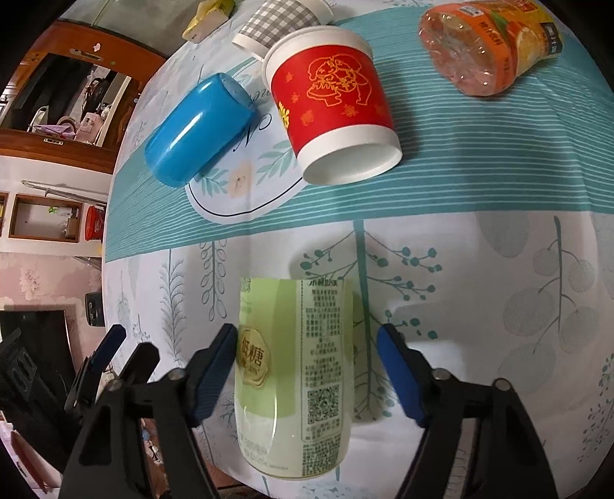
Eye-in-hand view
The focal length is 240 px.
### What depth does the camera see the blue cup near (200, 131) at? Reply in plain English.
The blue cup near (200, 131) is at a depth of 152 millimetres.

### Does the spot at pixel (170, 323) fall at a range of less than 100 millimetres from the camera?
no

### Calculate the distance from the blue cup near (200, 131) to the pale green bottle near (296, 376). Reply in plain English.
The distance of the blue cup near (200, 131) from the pale green bottle near (296, 376) is about 184 millimetres.

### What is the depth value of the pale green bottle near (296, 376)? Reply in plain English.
Along the camera's viewing axis, the pale green bottle near (296, 376) is 88 millimetres out.

